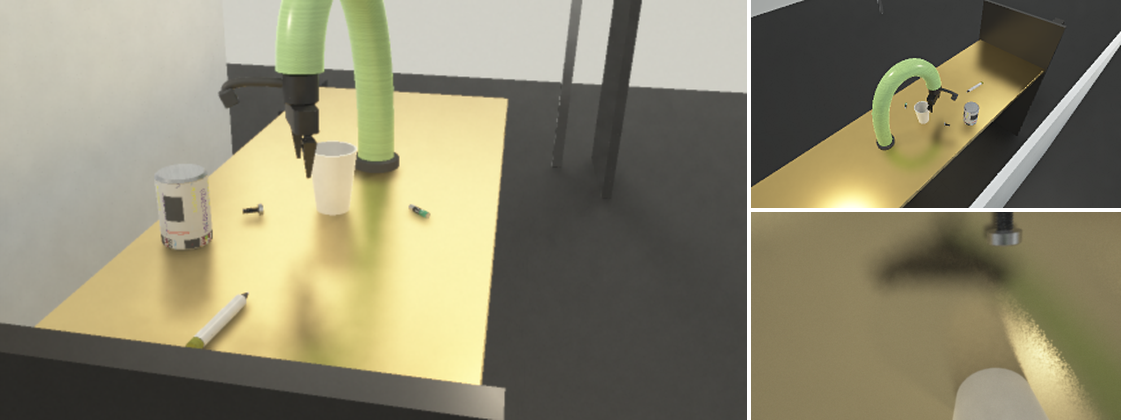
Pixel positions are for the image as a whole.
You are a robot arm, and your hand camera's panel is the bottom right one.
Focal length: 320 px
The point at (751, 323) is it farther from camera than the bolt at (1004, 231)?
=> yes
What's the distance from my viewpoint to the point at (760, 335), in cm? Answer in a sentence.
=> Judging by eye, the point at (760, 335) is 22.1 centimetres from the camera.
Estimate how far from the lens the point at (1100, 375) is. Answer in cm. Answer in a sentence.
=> The photo places the point at (1100, 375) at a depth of 22.1 centimetres.
